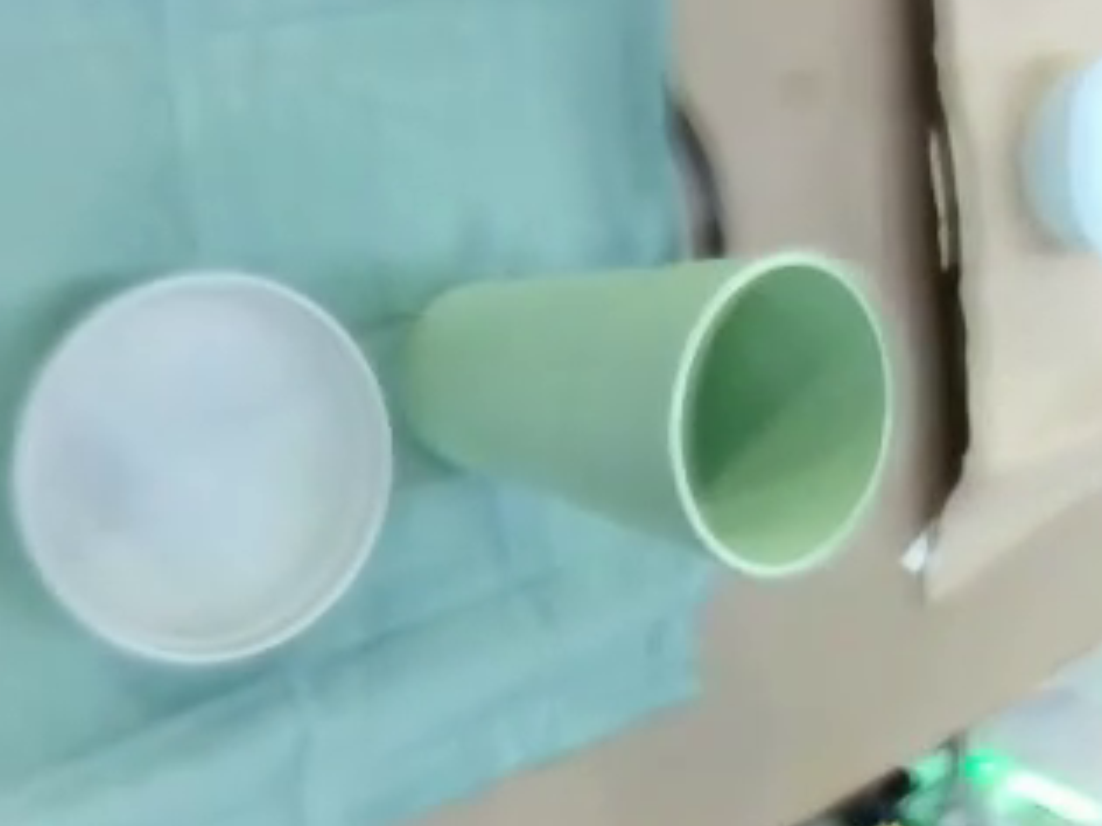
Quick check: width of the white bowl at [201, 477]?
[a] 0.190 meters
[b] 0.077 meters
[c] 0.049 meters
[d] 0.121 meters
[d] 0.121 meters
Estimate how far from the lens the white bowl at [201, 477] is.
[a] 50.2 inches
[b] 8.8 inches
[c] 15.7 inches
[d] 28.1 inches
[c] 15.7 inches
